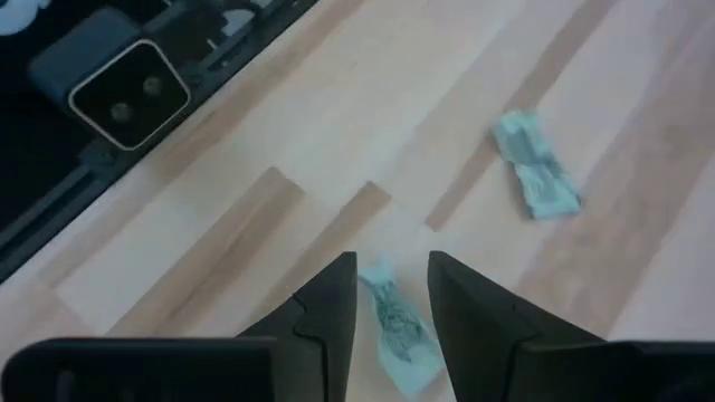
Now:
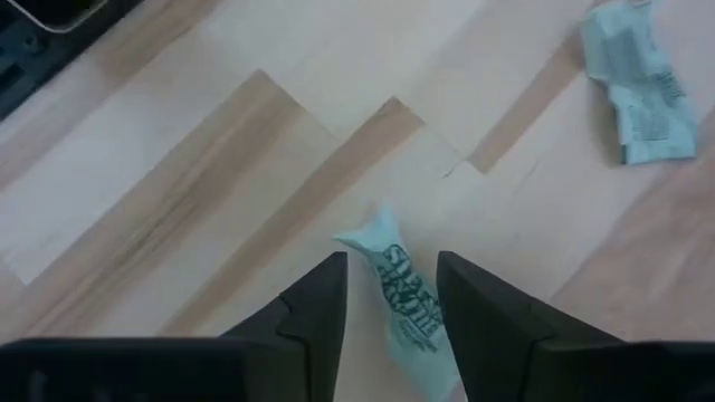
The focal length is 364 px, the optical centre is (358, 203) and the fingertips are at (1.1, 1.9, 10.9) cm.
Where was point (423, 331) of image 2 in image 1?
[404, 346]
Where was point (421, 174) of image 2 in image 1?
[393, 234]
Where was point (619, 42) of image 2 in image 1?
[518, 137]
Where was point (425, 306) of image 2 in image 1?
[406, 327]
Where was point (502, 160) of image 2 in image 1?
[449, 221]
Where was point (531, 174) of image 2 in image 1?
[470, 230]
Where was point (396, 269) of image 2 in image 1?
[388, 298]
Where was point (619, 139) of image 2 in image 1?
[526, 201]
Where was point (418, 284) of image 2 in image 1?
[402, 311]
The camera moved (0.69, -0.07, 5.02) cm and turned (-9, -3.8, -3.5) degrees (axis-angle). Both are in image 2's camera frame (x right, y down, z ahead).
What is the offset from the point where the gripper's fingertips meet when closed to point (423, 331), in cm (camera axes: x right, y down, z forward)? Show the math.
In image 1: (404, 346)
Lens distortion: small
Without the rotation = (404, 346) rotated by (9, 3.8, 3.5) degrees = (419, 288)
Parallax in y = 288 − 331 = -43 px
Pixels from centre = 288 − 203 = 85 px
Depth = (focal length × move down − pixels from centre × move ahead) / parallax = (364 × (-0.07) − 85 × 5.02) / (-43) = (-25.48 − 426.7) / (-43) = -452.18 / (-43) = 10.5 cm
Right of the camera = (x − centre x) × depth / focal length = (423 − 358) × 10.5 / 364 = 1.9 cm
Down from the camera = (y − centre y) × depth / focal length = (331 − 203) × 10.5 / 364 = 3.7 cm
From the fingertips = (right, down, depth) − fingertips = (1.9, 3.7, 10.5) − (1.1, 1.9, 10.9) = (0.8, 1.8, -0.4) cm
Between the fingers? maybe
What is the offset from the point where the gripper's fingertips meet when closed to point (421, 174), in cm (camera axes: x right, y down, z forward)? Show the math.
In image 1: (393, 234)
Lens distortion: small
Without the rotation = (393, 234) rotated by (9, 3.8, 3.5) degrees = (417, 180)
Parallax in y = 180 − 174 = 6 px, too small to triangulate
Estimated depth ≈ 12.8 cm
Right of the camera = (x − centre x) × depth / focal length = (421 − 358) × 12.8 / 364 = 2.2 cm
Down from the camera = (y − centre y) × depth / focal length = (174 − 203) × 12.8 / 364 = -1.0 cm
From the fingertips = (right, down, depth) − fingertips = (2.2, -1.0, 12.8) − (1.1, 1.9, 10.9) = (1.1, -2.9, 1.9) cm
Between the fingers? no
